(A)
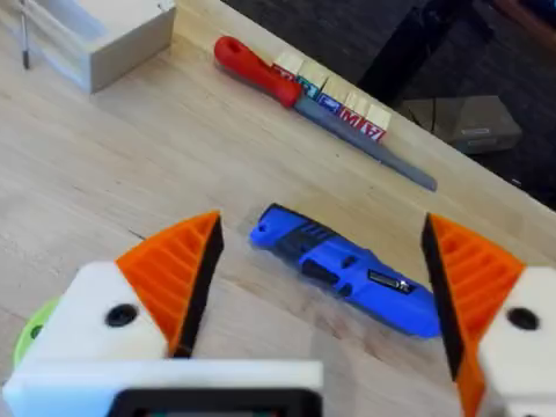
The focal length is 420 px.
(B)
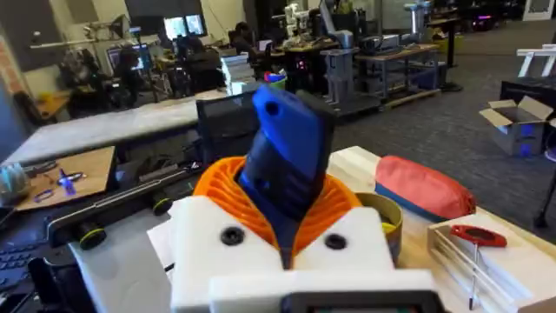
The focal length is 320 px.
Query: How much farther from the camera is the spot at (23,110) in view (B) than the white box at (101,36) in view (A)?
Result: 98.3 in
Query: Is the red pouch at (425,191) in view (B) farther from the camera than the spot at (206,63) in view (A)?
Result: yes
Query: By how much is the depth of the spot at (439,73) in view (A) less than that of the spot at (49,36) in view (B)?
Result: 83.0 in
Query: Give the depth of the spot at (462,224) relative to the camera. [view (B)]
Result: 20.6 in
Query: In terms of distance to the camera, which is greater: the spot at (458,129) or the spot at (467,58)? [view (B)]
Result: the spot at (467,58)
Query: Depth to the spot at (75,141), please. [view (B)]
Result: 79.1 in
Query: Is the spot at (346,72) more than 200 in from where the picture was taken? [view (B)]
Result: no
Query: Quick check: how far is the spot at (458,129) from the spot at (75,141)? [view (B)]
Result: 136.6 in
